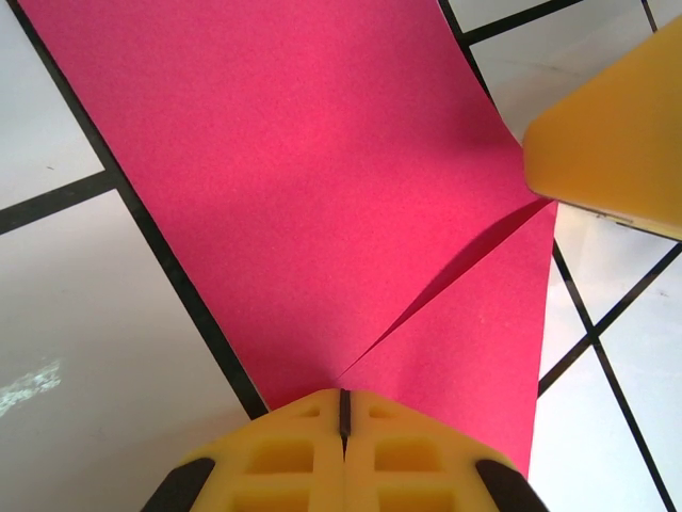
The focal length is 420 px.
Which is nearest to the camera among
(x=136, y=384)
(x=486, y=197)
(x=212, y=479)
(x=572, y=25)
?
(x=212, y=479)

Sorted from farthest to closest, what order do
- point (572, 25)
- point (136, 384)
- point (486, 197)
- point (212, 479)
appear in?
1. point (572, 25)
2. point (486, 197)
3. point (136, 384)
4. point (212, 479)

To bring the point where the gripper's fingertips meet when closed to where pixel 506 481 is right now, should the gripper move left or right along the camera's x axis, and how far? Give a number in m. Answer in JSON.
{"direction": "right", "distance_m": 0.022}

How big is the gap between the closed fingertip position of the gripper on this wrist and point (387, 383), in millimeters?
14

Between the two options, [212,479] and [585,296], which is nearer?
[212,479]

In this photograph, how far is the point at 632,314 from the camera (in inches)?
5.68

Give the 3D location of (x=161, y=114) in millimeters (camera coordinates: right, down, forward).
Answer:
(-36, -29, 86)

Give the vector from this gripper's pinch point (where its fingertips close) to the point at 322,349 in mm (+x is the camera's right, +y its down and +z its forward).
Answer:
(-5, -14, 2)

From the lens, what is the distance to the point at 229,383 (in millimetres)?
88

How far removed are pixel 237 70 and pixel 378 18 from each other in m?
0.043

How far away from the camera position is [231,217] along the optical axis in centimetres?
9.0

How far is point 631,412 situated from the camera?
14.0 centimetres

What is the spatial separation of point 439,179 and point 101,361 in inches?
3.53

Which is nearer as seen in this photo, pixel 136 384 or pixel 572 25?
pixel 136 384

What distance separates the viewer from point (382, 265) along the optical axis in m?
0.104

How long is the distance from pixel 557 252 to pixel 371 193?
68mm

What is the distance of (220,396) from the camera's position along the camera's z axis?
0.087 m

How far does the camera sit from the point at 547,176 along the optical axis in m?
0.085

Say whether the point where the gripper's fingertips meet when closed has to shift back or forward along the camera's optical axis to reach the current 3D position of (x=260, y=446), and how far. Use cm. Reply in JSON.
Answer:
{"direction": "back", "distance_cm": 2.3}

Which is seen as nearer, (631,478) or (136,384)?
(136,384)

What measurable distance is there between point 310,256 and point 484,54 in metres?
0.084

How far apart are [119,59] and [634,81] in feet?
0.308

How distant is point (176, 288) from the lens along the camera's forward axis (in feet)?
0.279

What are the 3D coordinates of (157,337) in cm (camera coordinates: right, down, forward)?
(-3.6, 1.6, 8.3)

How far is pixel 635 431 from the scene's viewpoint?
5.50 inches

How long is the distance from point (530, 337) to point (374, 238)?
0.058 metres

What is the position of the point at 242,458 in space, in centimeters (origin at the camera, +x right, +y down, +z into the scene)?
(-1.5, 3.1, 6.5)
